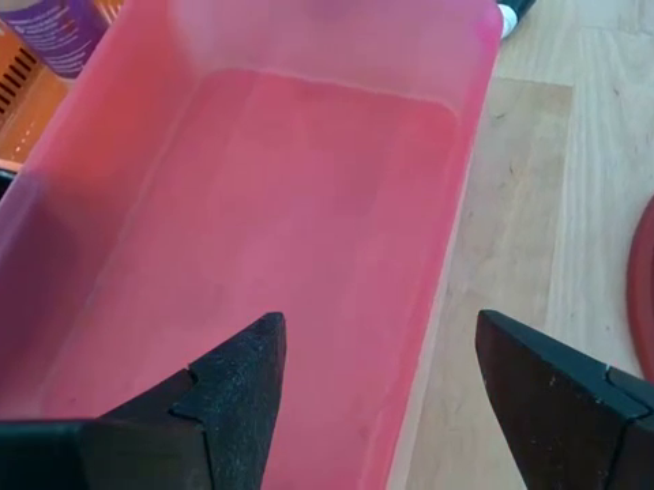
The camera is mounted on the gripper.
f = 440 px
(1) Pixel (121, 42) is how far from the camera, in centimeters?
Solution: Roughly 22.8 cm.
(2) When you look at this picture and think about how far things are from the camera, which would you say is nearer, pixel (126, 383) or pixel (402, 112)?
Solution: Pixel (126, 383).
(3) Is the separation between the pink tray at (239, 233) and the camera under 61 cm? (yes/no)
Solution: Yes.
